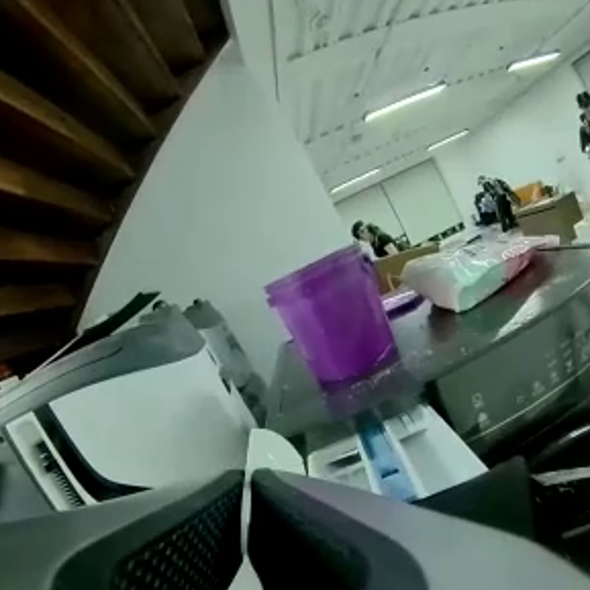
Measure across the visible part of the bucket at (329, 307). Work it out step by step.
True size ≈ 13.2 cm
Edges: (294, 340), (378, 298)
Size in pixels = sqrt((378 - 294)^2 + (340 - 298)^2) = 94 px
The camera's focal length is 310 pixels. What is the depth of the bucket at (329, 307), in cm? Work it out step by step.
Depth = focal length * true size / size in pixels = 310 * 13.2 / 94 = 43.5 cm
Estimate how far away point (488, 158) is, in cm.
356.9
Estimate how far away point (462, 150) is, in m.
3.678
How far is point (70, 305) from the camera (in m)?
1.674
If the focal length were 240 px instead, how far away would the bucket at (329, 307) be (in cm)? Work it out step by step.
Depth = focal length * true size / size in pixels = 240 * 13.2 / 94 = 33.7 cm
